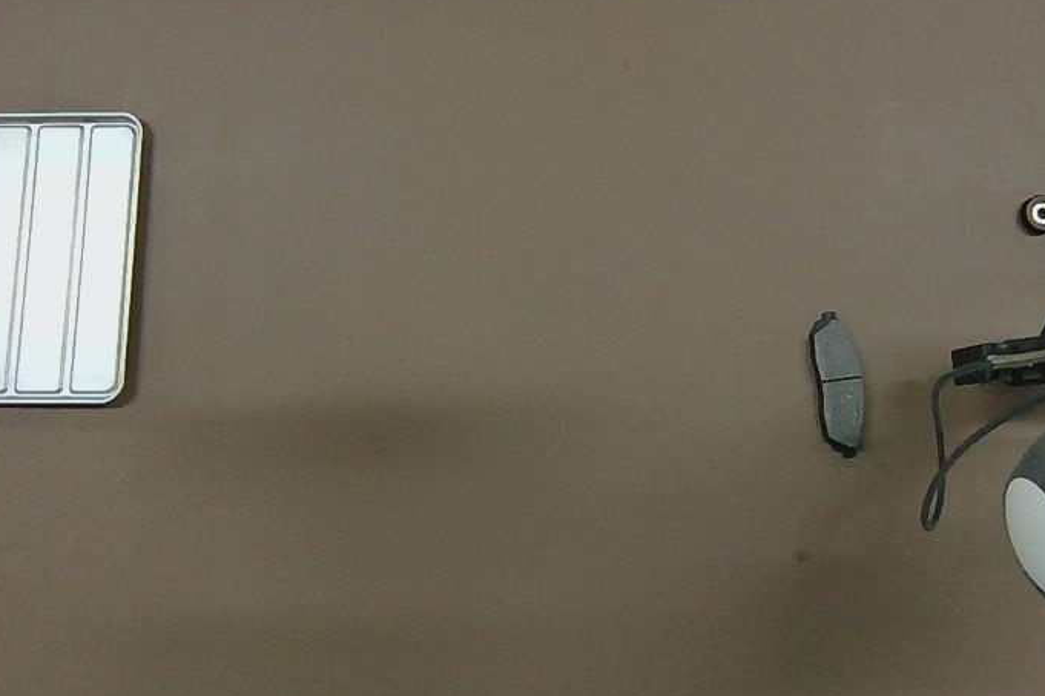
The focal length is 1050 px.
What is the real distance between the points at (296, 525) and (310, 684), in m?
0.123
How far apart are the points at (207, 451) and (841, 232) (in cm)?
55.2
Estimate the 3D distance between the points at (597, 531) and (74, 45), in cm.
60.3
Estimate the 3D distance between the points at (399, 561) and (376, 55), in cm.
42.3
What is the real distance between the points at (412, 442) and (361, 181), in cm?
22.3
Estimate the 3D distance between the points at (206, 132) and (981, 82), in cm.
66.2
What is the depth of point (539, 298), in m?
0.877
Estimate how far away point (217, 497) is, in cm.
85.0
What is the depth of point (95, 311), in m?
0.858
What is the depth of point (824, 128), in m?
0.896
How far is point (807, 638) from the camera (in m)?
0.844
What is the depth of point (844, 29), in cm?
91.0
